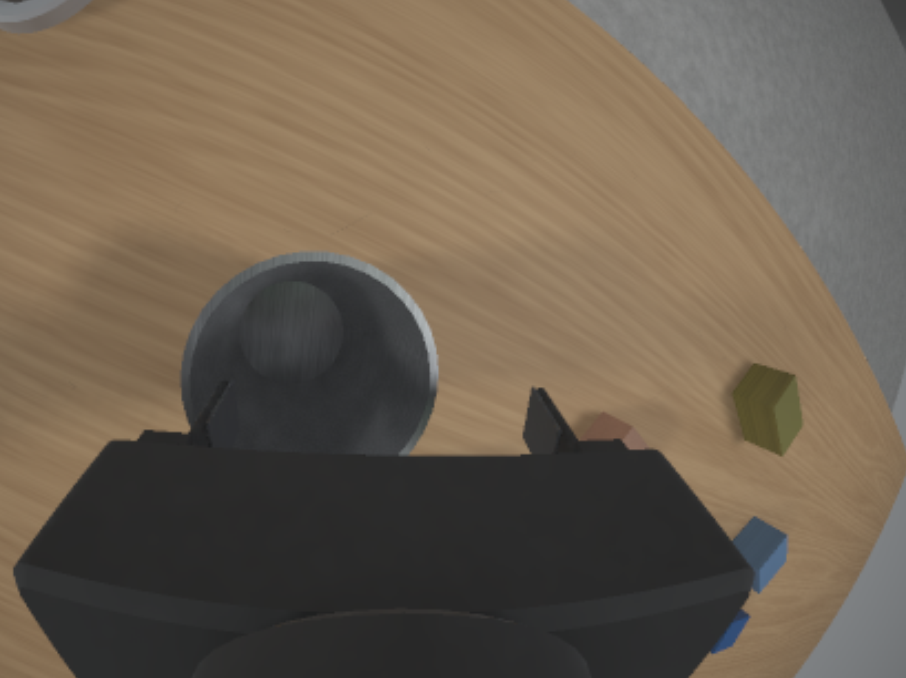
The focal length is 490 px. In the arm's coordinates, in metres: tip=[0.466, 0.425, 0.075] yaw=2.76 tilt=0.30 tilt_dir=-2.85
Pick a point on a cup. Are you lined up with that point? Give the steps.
Cup: at (315, 357)
Spot straight below the gripper: (335, 349)
Gap right in the image ~ -0.010 m
Gap up in the image ~ -0.004 m
Image right, in the arm's axes = (cos(yaw), sin(yaw)) = (cos(2.76), sin(2.76)) = (-0.928, 0.372)
Image up, in the arm's axes = (-sin(yaw), cos(yaw)) = (-0.372, -0.928)
Move = gap right * image right + gap up * image up = -0.010 * (-0.928, 0.372) + (-0.004) * (-0.372, -0.928) = (0.011, 0.000) m
Target = tip + move = (0.466, 0.425) + (0.011, 0.000) = (0.477, 0.425) m
Distance to move = sqrt(0.011**2 + 0.000**2) = 0.011 m
Lined up (within 0.02 m)? 0.011 < 0.02, so yes
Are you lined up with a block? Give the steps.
Block: at (769, 408)
Spot straight below the gripper: (335, 349)
Gap right in the image ~ 0.348 m
Gap up in the image ~ -0.050 m
Image right, in the arm's axes = (cos(yaw), sin(yaw)) = (cos(2.76), sin(2.76)) = (-0.928, 0.372)
Image up, in the arm's axes = (-sin(yaw), cos(yaw)) = (-0.372, -0.928)
Move = gap right * image right + gap up * image up = 0.348 * (-0.928, 0.372) + (-0.050) * (-0.372, -0.928) = (-0.304, 0.176) m
Target = tip + move = (0.466, 0.425) + (-0.304, 0.176) = (0.162, 0.601) m
Distance to move = sqrt((-0.304)**2 + 0.176**2) = 0.351 m
Lined up (within 0.02 m)? 0.351 >= 0.02, so no
